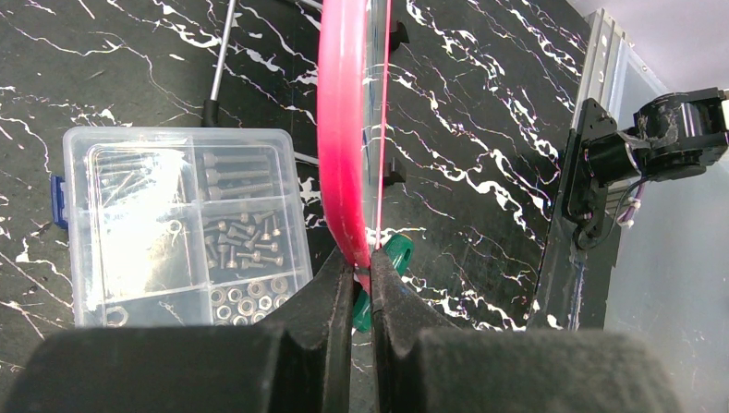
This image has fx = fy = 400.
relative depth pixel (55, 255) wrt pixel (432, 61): -19.0 centimeters
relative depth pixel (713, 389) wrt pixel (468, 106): 13.4 centimeters
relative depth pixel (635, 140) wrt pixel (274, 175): 18.9 centimeters
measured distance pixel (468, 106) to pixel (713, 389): 56.6 centimeters
